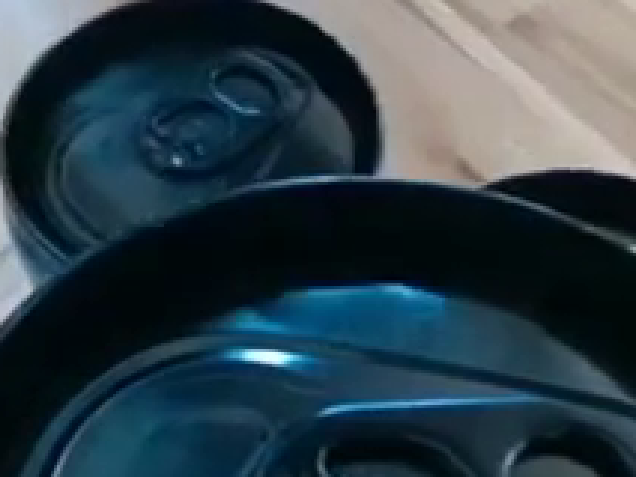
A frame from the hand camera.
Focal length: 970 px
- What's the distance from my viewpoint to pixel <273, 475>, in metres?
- 0.064 metres
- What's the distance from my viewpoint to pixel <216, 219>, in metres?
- 0.075 metres
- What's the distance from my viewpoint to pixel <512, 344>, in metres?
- 0.075 metres
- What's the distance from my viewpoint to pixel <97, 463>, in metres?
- 0.067 metres
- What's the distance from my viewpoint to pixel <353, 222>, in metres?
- 0.078 metres
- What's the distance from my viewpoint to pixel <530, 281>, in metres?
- 0.077 metres
